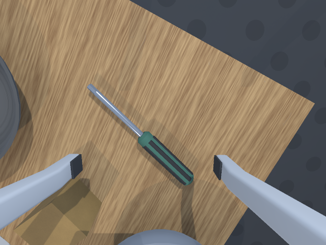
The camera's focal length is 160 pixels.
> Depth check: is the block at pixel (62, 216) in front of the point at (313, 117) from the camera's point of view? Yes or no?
yes
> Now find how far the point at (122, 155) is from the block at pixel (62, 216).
The segment joining the block at pixel (62, 216) and the point at (122, 155) has a length of 3.1 inches.
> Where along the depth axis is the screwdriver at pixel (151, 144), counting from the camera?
In camera coordinates, the screwdriver at pixel (151, 144) has a depth of 6.8 inches.
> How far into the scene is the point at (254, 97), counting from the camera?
Measured from the camera, the point at (254, 97) is 7.4 inches away.
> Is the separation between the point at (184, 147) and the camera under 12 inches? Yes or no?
yes
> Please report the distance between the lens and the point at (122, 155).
Along the camera's viewing axis, the point at (122, 155) is 7.6 inches out.
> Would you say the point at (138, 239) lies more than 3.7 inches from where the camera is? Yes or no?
yes
